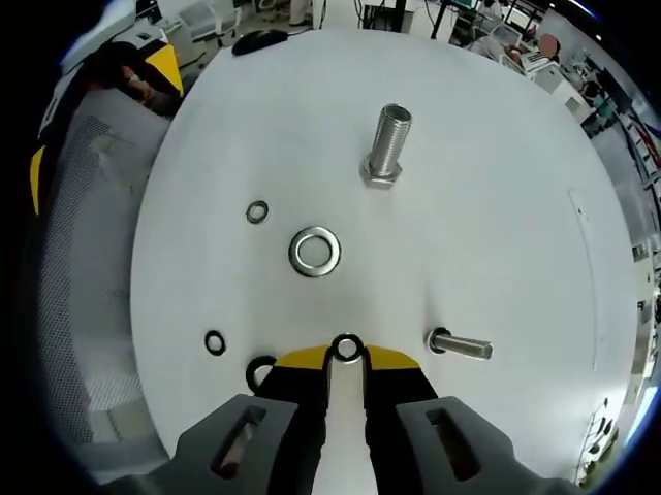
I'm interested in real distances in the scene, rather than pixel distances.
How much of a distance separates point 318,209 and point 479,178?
153mm

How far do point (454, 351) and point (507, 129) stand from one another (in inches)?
11.64

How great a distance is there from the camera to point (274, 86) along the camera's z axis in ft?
0.660

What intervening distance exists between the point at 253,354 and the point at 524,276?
22.8cm

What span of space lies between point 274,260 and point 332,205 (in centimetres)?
5.6

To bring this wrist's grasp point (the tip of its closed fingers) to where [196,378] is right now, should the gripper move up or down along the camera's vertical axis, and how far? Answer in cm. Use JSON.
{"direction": "down", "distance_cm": 3.4}

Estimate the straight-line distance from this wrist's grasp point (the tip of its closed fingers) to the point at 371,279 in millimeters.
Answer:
50

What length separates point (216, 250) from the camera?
0.479ft

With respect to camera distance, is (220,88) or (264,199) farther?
(220,88)

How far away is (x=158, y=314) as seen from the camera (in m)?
0.131

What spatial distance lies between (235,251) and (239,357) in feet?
0.247

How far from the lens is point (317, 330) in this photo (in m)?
0.133

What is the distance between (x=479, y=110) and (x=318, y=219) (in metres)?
0.267

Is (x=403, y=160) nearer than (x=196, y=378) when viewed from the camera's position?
No

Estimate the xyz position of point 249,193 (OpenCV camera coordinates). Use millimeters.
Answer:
(-70, -46, 158)

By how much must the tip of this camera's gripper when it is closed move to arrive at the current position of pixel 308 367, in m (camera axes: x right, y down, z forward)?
(-0.016, -0.016, -0.048)

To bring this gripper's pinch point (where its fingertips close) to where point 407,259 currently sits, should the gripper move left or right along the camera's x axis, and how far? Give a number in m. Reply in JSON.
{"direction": "right", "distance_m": 0.044}

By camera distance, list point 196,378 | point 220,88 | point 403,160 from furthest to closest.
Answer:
1. point 220,88
2. point 403,160
3. point 196,378

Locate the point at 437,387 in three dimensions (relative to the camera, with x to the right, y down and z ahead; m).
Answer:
(0.070, 0.095, 0.121)

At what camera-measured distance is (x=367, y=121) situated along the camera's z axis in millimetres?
181

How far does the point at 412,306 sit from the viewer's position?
0.450 ft

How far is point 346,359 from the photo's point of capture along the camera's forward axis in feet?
0.393

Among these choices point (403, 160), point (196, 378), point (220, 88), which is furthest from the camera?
point (220, 88)

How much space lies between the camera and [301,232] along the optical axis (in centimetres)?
14.9

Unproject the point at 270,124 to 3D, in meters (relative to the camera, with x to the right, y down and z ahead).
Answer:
(-0.066, -0.124, 0.180)

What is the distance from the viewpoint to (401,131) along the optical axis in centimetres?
10.9
